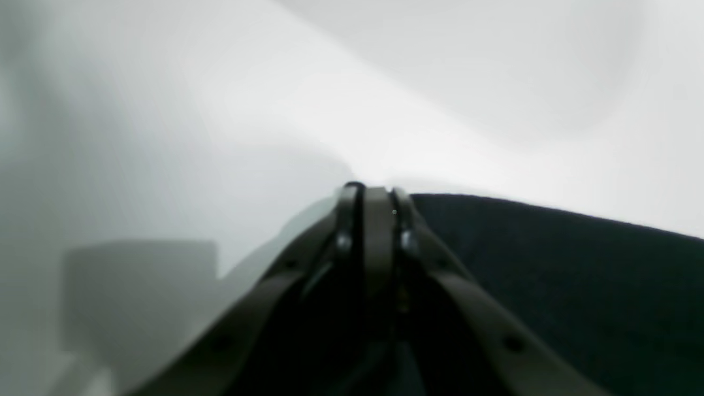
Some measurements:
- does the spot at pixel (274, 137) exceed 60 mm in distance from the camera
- Yes
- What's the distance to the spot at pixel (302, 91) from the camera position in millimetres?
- 146 mm
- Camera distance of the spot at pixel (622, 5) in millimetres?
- 151 mm
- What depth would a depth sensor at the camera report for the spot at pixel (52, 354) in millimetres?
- 134 mm
